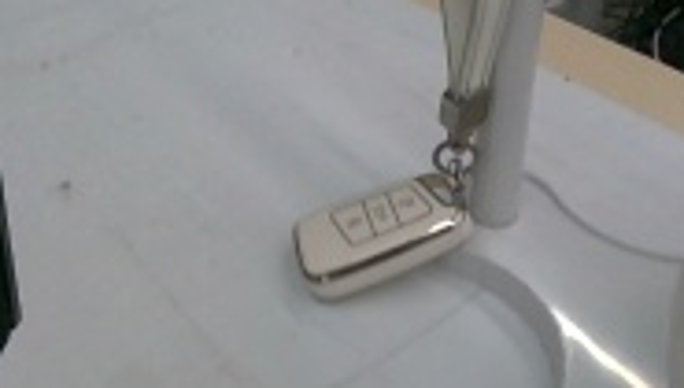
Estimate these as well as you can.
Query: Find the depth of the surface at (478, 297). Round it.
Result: 31 cm or so.
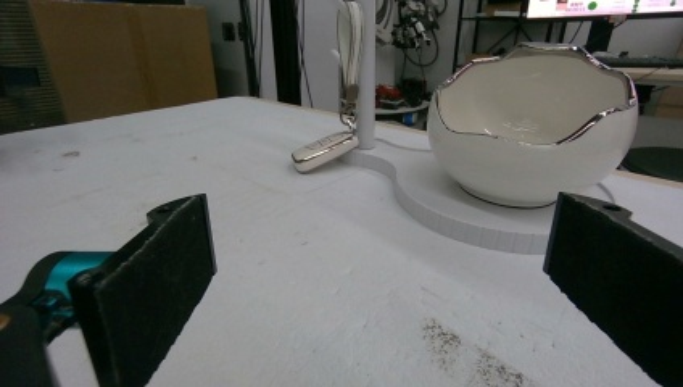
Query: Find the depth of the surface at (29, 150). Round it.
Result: 43 cm or so.
